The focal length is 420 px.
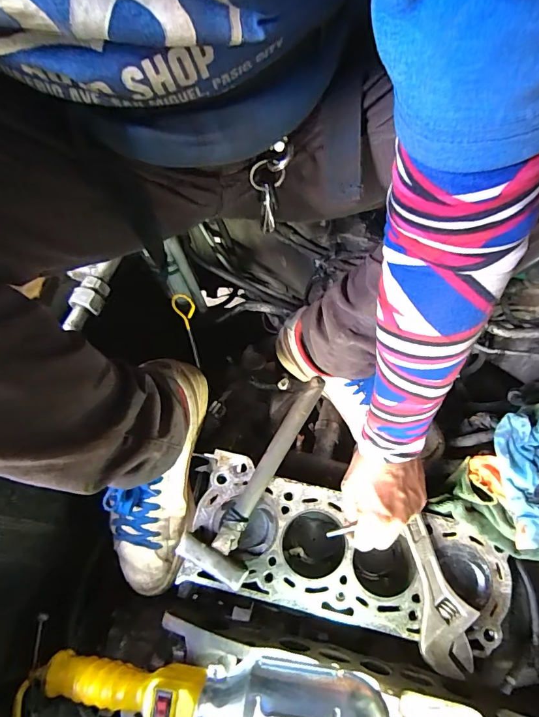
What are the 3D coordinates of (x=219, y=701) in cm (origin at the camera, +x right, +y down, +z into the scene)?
(-4.1, 28.6, 32.9)

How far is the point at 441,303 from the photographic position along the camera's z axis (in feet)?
0.868

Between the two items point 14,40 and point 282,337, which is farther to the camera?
point 282,337

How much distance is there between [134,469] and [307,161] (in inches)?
12.84

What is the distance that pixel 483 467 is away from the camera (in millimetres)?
441

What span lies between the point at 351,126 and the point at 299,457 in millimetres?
405

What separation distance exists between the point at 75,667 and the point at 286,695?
0.680 ft

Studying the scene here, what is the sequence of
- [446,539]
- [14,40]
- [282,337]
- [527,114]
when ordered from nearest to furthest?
[527,114] → [14,40] → [446,539] → [282,337]

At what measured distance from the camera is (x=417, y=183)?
21.9cm

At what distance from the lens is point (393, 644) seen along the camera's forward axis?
600 millimetres

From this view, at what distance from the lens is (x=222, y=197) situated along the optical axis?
39.9 centimetres

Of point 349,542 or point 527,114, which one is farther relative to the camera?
point 349,542

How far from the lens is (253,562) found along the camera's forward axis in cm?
47.0

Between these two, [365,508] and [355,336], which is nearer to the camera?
[365,508]

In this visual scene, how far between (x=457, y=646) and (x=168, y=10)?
56.1cm

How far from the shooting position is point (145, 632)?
489mm

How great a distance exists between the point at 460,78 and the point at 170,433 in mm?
373

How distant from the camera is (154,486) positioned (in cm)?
47.3

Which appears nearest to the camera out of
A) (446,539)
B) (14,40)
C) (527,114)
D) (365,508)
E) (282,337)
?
(527,114)

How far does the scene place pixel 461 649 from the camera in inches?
15.74

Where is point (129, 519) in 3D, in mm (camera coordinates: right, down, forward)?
(-166, 198, 510)

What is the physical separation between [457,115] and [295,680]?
16.09 inches

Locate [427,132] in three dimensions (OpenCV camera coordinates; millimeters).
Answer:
(72, -100, 192)
